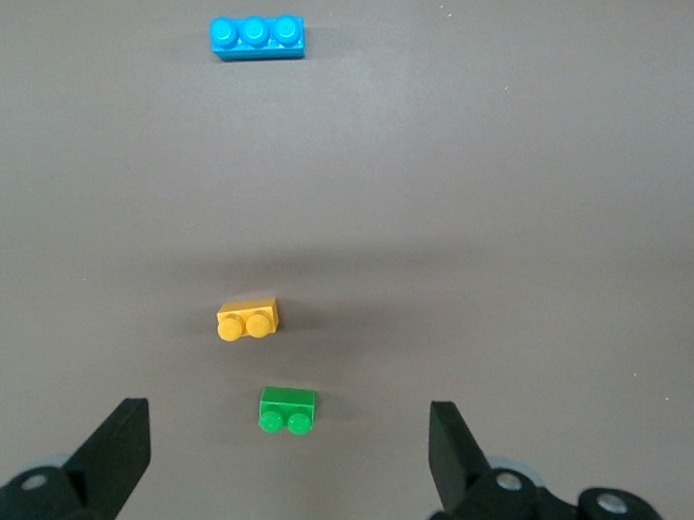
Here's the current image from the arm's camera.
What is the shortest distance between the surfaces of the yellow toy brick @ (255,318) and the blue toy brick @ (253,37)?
26.3 centimeters
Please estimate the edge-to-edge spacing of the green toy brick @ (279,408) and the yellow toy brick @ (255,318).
7.5 centimeters
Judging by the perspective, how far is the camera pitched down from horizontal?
77 degrees
